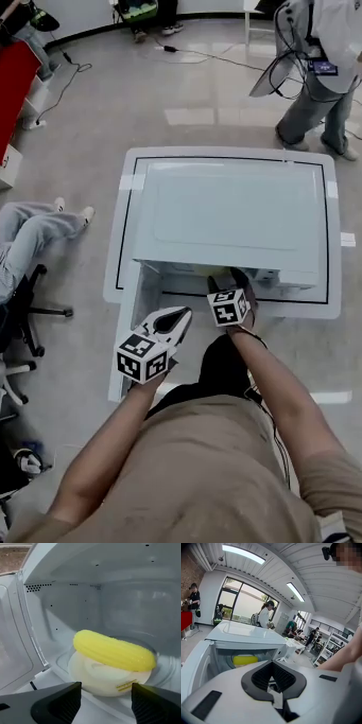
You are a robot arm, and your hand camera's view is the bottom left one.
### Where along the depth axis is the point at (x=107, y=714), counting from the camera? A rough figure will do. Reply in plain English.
It's roughly 114 millimetres from the lens.

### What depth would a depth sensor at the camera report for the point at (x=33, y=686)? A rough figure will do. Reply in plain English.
I'd say 194 millimetres.

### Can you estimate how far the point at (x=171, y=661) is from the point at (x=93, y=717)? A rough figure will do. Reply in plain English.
207 millimetres

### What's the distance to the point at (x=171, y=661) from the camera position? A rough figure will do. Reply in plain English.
About 146 millimetres from the camera.

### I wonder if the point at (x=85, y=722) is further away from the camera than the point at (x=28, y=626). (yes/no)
No.

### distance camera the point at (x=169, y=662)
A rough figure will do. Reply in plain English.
I'd say 148 millimetres.

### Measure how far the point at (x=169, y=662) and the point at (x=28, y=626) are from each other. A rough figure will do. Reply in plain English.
roughly 326 millimetres

